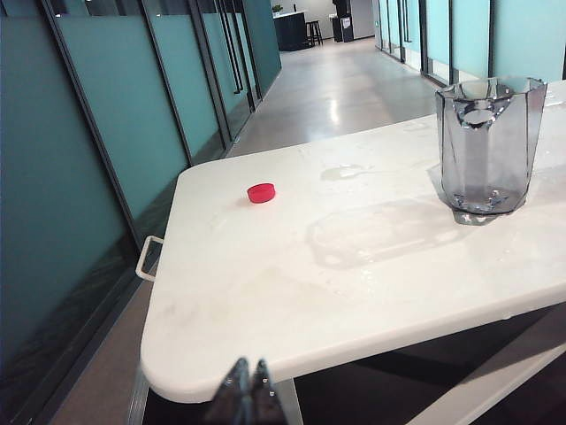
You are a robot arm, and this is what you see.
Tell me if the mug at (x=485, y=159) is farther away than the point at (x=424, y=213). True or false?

False

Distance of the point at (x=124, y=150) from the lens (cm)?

189.7cm

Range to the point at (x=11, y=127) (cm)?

124.5cm

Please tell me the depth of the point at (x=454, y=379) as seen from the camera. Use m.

0.533m

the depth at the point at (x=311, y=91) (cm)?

509.5cm

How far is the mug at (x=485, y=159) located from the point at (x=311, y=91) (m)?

5.012m

